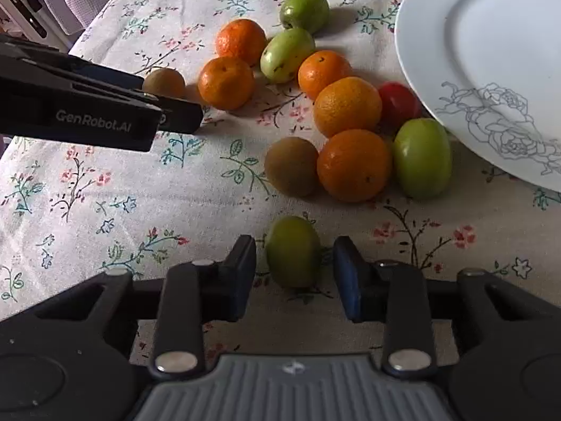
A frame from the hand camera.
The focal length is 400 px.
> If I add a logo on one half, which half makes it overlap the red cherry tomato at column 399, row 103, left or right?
Right
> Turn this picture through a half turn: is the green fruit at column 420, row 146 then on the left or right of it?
Left
